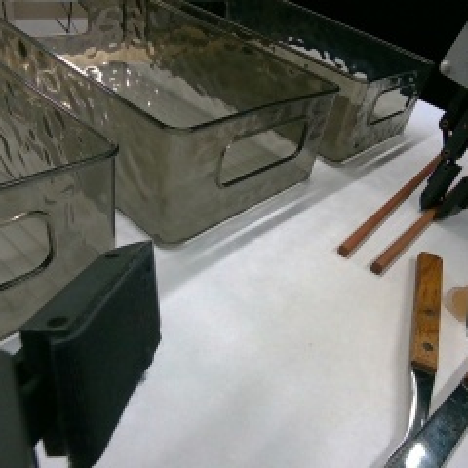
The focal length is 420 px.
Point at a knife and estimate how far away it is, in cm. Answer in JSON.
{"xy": [428, 449], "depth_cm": 17.9}
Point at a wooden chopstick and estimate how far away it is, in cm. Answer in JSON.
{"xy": [365, 229], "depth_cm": 29.7}
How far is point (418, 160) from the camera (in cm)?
41.8
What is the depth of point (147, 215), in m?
0.242
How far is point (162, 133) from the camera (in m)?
0.200
